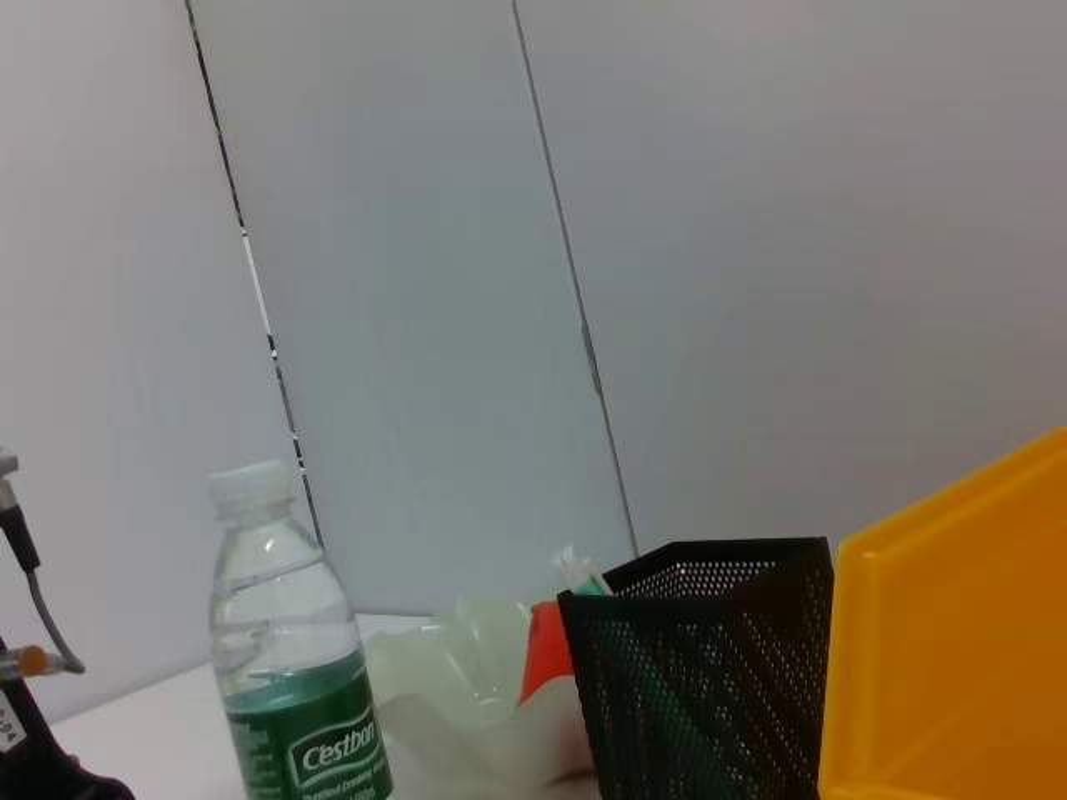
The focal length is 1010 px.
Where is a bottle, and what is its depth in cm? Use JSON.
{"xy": [290, 667], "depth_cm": 40.3}
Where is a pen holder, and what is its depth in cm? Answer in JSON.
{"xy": [702, 659], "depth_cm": 32.3}
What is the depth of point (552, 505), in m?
0.727
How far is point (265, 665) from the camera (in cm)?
40.3
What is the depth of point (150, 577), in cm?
85.8
